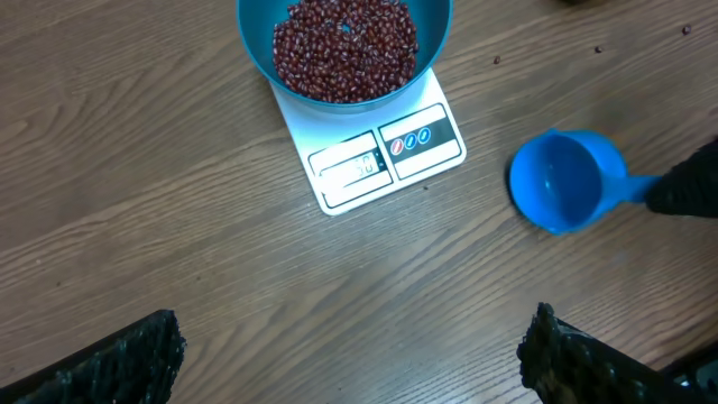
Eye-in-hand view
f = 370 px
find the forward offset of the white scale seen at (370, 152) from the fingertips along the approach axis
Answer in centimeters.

26.8 cm

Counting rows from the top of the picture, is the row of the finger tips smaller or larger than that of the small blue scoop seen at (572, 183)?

larger

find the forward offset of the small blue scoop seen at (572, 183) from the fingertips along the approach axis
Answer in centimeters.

22.7 cm

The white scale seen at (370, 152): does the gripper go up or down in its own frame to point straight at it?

down

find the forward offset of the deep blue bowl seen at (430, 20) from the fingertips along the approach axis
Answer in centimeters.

28.7 cm

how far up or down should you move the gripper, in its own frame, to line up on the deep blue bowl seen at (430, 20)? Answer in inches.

up 3.0 in

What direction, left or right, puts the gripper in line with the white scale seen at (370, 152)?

right

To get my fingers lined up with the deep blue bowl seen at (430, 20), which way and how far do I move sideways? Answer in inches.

right 2.4 in

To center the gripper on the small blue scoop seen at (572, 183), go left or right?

right

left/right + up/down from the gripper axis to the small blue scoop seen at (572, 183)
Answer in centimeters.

right 19.0 cm, then down 5.4 cm

